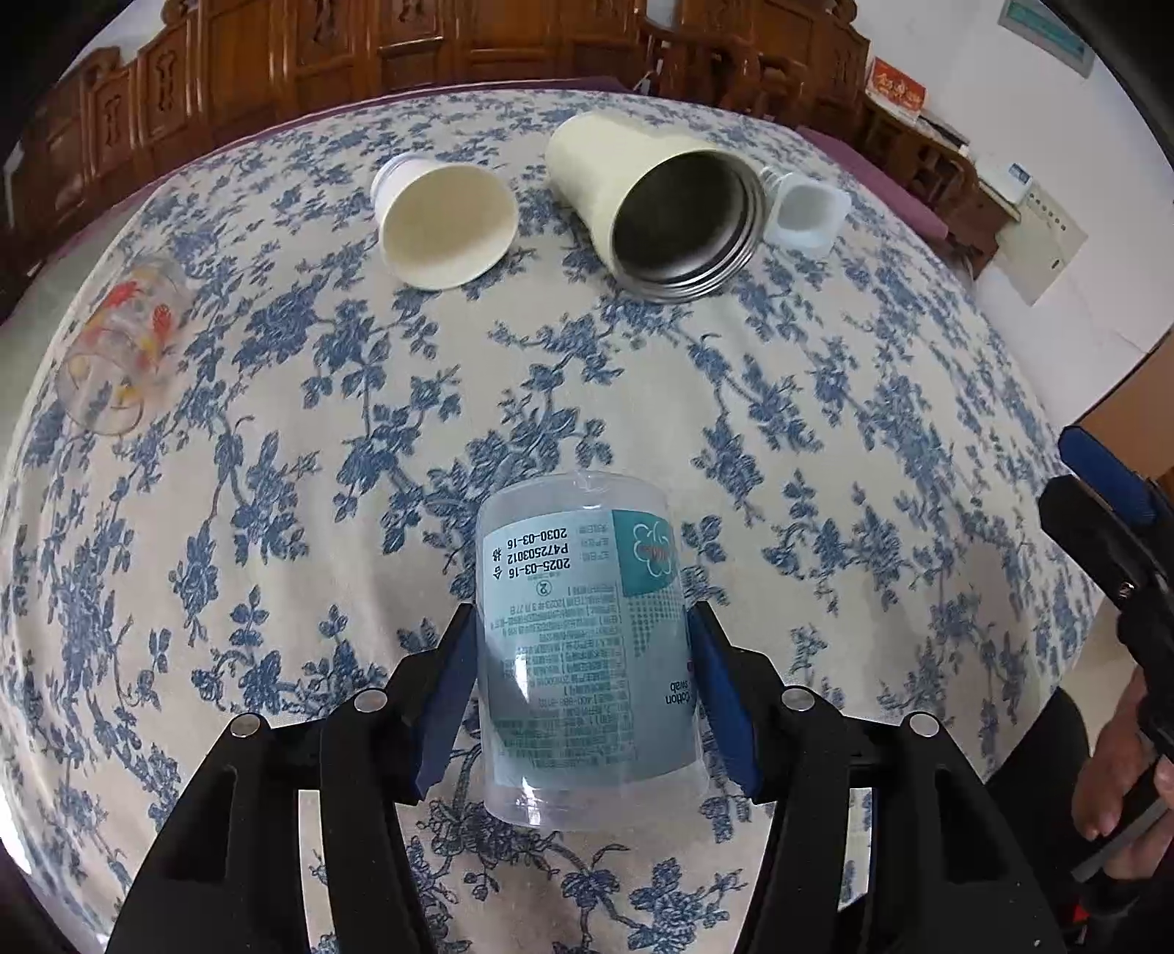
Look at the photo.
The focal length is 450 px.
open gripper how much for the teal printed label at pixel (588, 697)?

Approximately 1.8in.

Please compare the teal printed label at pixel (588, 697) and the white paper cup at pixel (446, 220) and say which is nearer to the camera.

The teal printed label, by the look of it.

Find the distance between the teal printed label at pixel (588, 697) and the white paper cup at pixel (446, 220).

Just about 8.4in.

